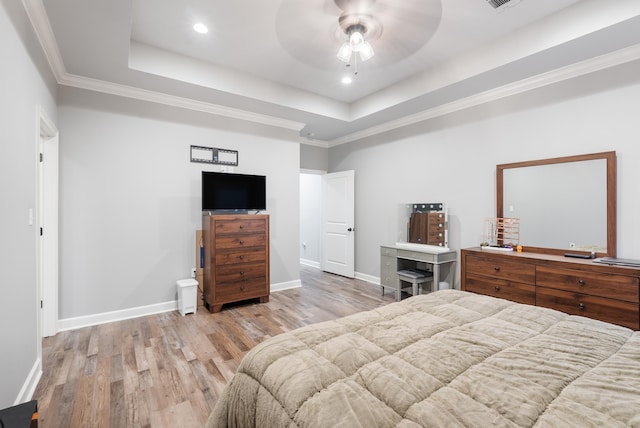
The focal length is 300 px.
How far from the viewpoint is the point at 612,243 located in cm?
277

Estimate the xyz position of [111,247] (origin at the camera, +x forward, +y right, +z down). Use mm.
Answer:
(3467, -2417, 388)

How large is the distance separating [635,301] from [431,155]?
266 cm

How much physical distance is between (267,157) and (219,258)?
175cm

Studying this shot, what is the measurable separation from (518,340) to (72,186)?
13.7 ft

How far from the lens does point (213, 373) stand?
2348 mm

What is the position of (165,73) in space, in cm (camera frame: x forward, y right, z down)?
(324, -167, -152)

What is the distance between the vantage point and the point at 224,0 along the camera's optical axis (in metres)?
2.45

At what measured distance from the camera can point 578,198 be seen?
300 centimetres

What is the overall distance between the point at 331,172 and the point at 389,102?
2252 mm

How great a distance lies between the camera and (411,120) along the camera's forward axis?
15.0ft

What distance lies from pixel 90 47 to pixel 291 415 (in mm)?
3360

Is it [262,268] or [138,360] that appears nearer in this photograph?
[138,360]

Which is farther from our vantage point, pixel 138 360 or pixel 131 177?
pixel 131 177

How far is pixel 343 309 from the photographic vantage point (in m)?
3.87

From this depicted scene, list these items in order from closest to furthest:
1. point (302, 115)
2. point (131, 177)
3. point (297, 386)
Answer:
point (297, 386), point (131, 177), point (302, 115)

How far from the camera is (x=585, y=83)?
295 centimetres

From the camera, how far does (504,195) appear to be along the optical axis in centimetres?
354

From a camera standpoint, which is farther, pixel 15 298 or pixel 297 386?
pixel 15 298

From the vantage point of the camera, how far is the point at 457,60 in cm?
332

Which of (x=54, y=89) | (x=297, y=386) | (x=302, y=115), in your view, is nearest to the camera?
(x=297, y=386)

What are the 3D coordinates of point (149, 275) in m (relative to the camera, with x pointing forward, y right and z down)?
(3.68, -2.10, 0.76)

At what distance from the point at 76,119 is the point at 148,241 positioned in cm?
154
